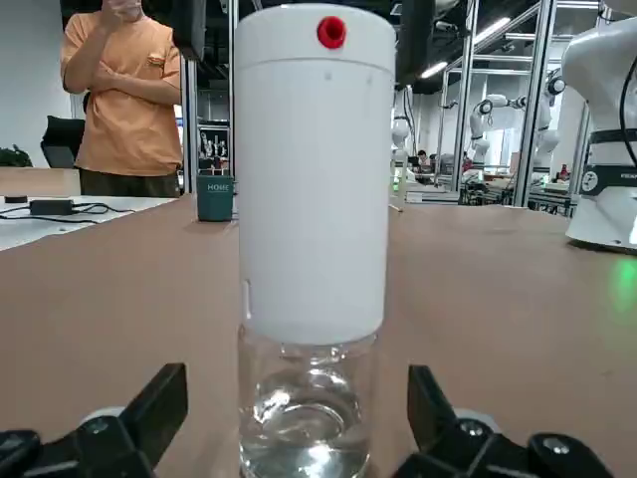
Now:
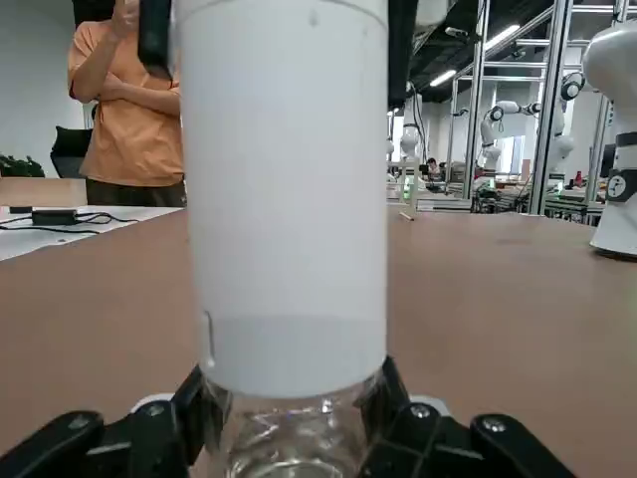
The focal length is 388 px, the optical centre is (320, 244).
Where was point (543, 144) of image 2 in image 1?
[528, 138]
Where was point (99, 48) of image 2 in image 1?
[90, 39]
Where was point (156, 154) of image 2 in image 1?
[150, 144]
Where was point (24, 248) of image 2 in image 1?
[25, 238]
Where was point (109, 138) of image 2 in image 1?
[103, 129]
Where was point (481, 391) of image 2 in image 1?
[452, 359]
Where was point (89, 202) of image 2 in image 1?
[82, 192]
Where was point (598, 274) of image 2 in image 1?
[569, 262]
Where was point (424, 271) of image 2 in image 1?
[409, 259]
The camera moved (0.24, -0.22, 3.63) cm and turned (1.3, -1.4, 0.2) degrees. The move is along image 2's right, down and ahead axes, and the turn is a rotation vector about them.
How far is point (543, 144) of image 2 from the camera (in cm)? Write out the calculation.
Same point in image 1: (528, 138)
Lens distortion: small
Corrected for the turn = (528, 138) rotated by (-1.3, 1.4, -0.2) degrees = (539, 145)
Parallax in x = 539 - 543 = -4 px, too small to triangulate
Depth by eye ≈ 138.9 cm
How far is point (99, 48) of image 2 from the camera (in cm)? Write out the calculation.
Same point in image 1: (90, 39)
Lens distortion: small
Corrected for the turn = (90, 39) rotated by (-1.3, 1.4, -0.2) degrees = (104, 54)
Parallax in y = 54 - 48 = 6 px, too small to triangulate
Depth by eye ≈ 139.3 cm
